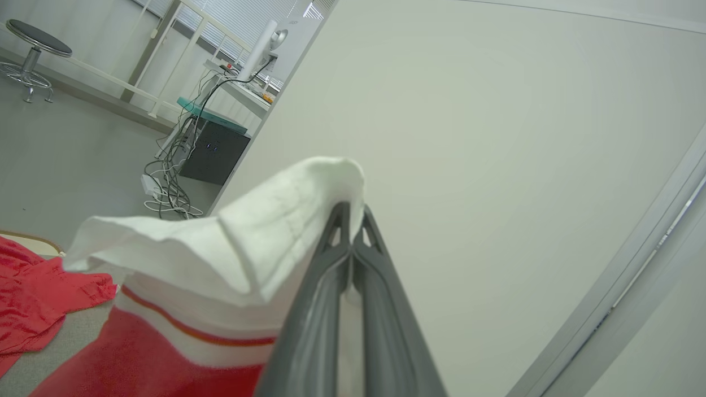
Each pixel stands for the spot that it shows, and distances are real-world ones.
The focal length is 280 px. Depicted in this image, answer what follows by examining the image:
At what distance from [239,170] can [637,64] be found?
107.1cm

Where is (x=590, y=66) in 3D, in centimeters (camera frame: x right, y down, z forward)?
(45.0, -25.1, 49.9)

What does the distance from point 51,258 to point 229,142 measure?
170.1 cm

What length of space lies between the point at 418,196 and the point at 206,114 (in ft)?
5.524

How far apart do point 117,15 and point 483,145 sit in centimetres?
299.4

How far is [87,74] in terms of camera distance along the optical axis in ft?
7.119

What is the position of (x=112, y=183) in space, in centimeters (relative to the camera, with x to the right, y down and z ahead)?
(-129.9, -7.9, 145.0)

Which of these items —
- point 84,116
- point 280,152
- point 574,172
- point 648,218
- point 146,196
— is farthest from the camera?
point 84,116

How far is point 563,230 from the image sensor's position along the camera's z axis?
0.453 meters

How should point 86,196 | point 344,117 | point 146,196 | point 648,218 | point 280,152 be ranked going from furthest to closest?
point 146,196, point 86,196, point 280,152, point 344,117, point 648,218

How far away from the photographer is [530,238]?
0.476 metres

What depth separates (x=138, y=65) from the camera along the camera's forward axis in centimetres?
232.7

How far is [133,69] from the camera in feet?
7.642

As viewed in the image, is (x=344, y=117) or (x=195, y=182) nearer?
(x=344, y=117)

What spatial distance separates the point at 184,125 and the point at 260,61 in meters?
0.828

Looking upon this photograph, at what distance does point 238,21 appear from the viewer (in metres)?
2.541

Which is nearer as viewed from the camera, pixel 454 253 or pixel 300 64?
pixel 454 253

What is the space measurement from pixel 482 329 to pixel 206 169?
203.6 cm

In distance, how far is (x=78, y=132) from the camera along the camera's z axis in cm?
168.3

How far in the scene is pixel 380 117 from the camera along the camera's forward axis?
28.76 inches

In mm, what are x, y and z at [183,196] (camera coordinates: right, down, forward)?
(-1117, -16, 1804)

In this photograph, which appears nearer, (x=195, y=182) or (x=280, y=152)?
(x=280, y=152)

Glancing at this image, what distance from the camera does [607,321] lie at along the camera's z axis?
0.390m
